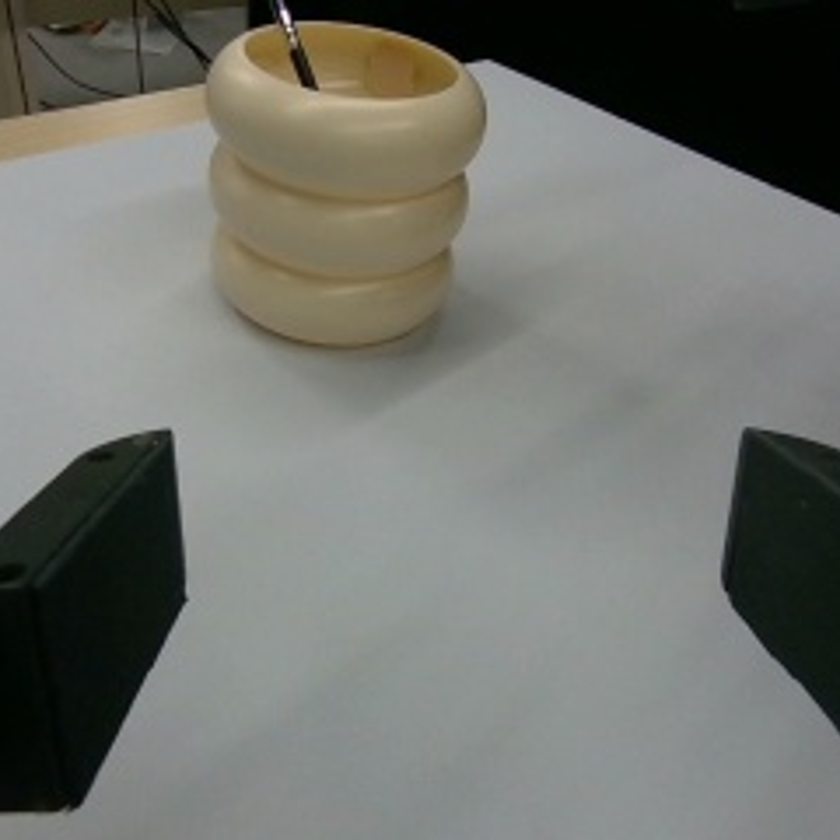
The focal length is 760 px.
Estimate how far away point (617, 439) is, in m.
0.297
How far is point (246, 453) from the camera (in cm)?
26.3
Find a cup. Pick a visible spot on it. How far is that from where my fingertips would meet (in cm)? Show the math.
Where the fingertips would meet: at (460, 470), depth ≈ 11.4 cm
Cup: at (341, 155), depth ≈ 24.9 cm
Ahead = object depth - fingertip depth = 24.9 - 11.4 = 13.5 cm
Right of the fingertips ≈ -2.8 cm
Down from the fingertips ≈ -9.4 cm
Total distance = √(ahead² + right² + down²) = √(13.5² + (-2.8)² + (-9.4)²) = 16.7 cm
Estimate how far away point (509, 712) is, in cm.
20.7
